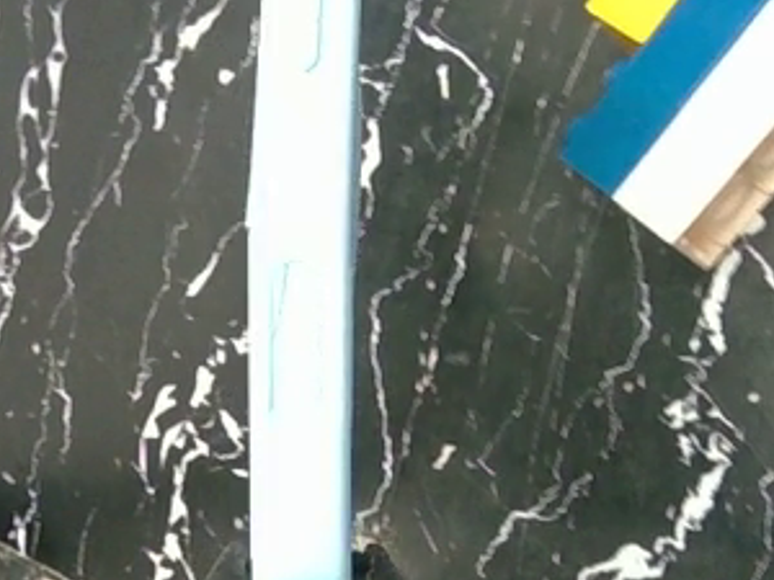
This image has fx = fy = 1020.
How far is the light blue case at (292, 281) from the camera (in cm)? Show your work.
Actual span: about 1.2 cm
Endpoints: (248, 280), (351, 284)
Apparent span = sqrt((351 - 248)^2 + (284 - 280)^2) = 103 px
Distance = focal length * actual span / apparent span = 1020 * 1.2 / 103 = 11.9 cm
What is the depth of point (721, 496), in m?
0.25
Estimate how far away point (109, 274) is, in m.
0.39
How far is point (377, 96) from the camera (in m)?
0.32
